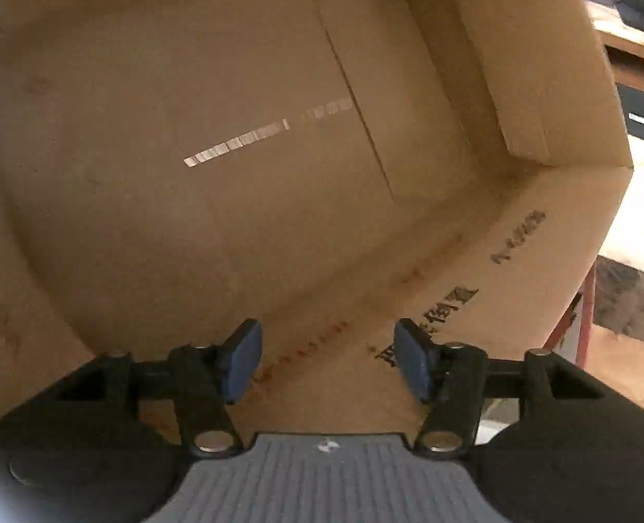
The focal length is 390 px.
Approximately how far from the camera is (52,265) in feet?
0.440

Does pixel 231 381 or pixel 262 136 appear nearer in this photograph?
pixel 231 381

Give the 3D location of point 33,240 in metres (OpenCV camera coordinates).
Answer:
(-0.120, -0.006, 0.129)

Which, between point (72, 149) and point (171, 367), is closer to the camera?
point (171, 367)

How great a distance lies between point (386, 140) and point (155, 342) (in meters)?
0.172

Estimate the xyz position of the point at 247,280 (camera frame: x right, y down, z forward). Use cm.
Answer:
(-3.6, 0.9, 18.5)

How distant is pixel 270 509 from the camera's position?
44 mm

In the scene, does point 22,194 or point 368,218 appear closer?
point 22,194

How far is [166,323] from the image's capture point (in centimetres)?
16.5

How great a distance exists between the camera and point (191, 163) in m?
0.165

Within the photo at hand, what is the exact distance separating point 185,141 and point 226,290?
2.82 inches

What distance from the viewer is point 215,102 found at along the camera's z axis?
168 mm

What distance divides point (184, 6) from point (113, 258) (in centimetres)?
12.2

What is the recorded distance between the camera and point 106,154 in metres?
0.143

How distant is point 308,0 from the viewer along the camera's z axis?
0.186 m

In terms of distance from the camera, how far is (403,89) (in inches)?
9.07

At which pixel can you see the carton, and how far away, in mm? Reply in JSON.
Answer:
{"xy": [225, 132], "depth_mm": 172}
